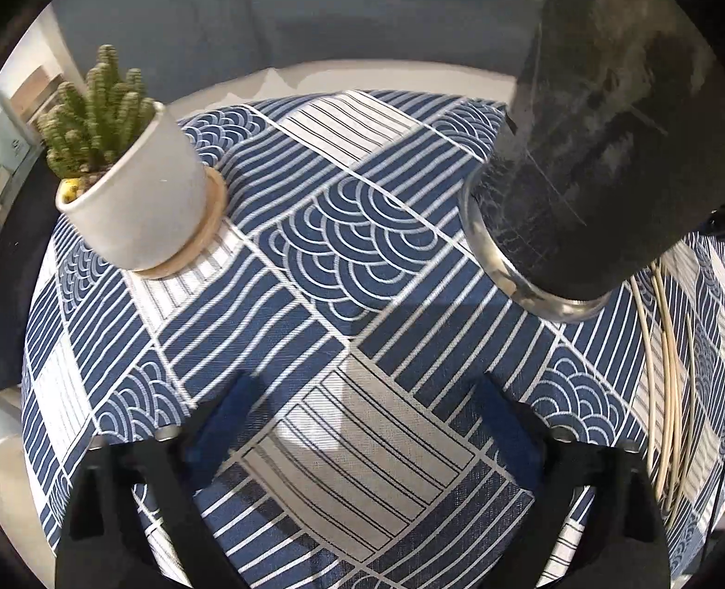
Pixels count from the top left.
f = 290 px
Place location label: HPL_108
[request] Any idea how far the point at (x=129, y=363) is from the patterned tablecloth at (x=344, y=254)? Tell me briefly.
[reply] Somewhere around 137 mm.
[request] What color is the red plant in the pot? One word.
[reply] Green
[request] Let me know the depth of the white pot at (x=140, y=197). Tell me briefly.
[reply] Somewhere near 96 mm.
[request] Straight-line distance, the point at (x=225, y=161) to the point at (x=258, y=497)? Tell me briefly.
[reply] Estimated: 203 mm.
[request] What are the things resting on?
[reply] They are on a table covered with a blue and white patterned cloth.
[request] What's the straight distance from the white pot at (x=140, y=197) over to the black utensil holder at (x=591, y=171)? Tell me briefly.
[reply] Roughly 178 mm in a straight line.
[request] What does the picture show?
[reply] A robot gripper is over a table with a patterned cloth, a potted cactus, a dark cylindrical object and some thin sticks.
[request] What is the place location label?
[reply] The place location label is HPL_108.
